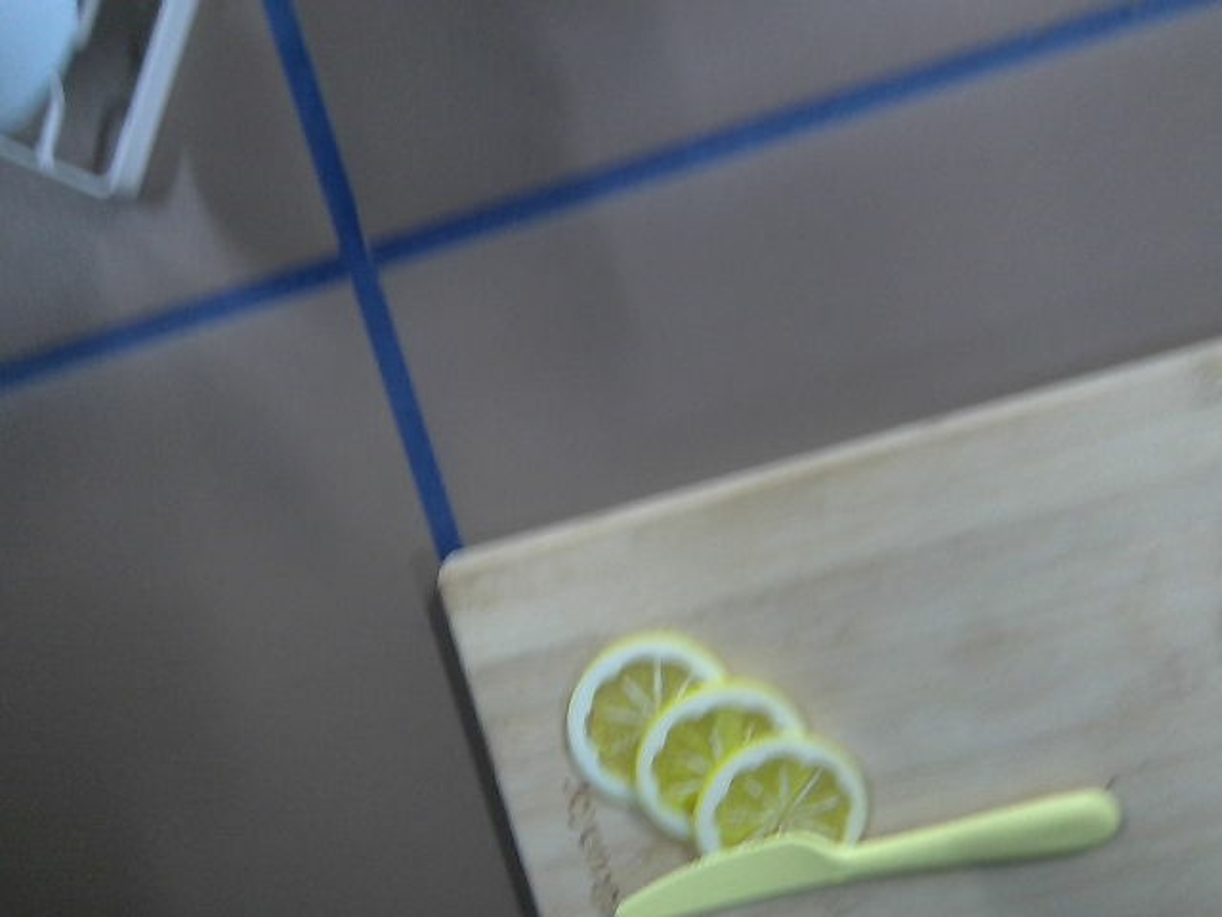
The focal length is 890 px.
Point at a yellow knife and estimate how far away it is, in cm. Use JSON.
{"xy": [1066, 822], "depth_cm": 30.4}
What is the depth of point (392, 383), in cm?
31.4
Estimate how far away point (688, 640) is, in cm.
30.4
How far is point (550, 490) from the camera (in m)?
0.32
